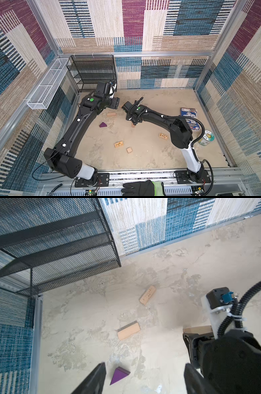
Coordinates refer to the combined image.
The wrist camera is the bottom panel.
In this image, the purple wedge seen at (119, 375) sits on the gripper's left.
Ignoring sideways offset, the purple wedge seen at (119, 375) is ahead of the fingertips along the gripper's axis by 0.125 meters.
